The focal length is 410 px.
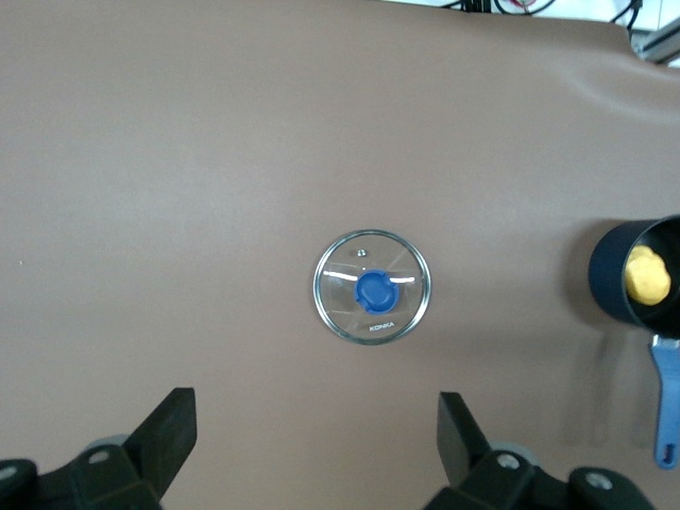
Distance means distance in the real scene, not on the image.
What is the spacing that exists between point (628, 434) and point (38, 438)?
90.8 cm

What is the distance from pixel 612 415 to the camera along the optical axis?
643 millimetres

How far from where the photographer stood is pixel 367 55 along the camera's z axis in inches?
23.71

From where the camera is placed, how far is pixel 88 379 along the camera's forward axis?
61.1cm

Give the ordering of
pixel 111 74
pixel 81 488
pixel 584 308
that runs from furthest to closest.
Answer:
1. pixel 584 308
2. pixel 111 74
3. pixel 81 488

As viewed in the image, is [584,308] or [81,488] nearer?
[81,488]

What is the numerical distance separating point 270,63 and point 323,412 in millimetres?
527

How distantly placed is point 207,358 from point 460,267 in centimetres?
40.5

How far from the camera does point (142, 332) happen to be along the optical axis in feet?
2.003

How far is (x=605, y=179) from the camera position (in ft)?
2.047

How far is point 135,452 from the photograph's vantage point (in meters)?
0.114

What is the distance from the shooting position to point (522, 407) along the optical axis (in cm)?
63.7

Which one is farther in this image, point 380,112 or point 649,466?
point 649,466

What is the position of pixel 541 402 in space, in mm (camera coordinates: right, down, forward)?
(309, 222, 637)

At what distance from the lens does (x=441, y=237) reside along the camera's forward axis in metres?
0.620

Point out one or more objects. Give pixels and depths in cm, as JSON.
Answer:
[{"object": "lid", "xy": [338, 308], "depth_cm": 62.0}]

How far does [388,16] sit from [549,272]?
454mm

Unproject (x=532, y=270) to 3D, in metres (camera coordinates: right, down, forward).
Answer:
(0.290, 0.017, 0.628)
